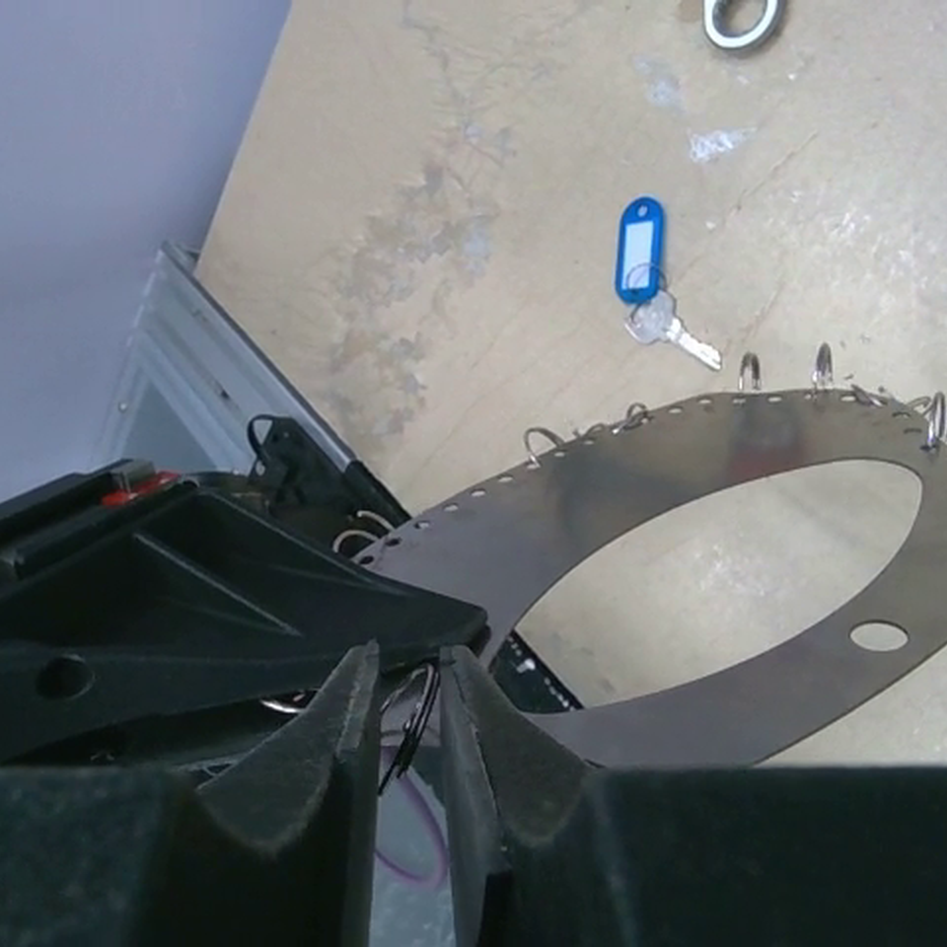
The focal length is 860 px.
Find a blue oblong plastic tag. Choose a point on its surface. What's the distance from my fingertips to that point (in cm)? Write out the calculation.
Where the fingertips would meet: at (411, 637), depth ≈ 14.8 cm
Blue oblong plastic tag: at (642, 218), depth ≈ 39.2 cm
Ahead = object depth - fingertip depth = 39.2 - 14.8 = 24.4 cm
Right of the fingertips ≈ 10.3 cm
Down from the fingertips ≈ -14.9 cm
Distance = √(ahead² + right² + down²) = √(24.4² + 10.3² + (-14.9)²) = 30.4 cm
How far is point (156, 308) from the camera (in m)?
0.677
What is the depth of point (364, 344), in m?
0.525
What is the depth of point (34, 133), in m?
0.538
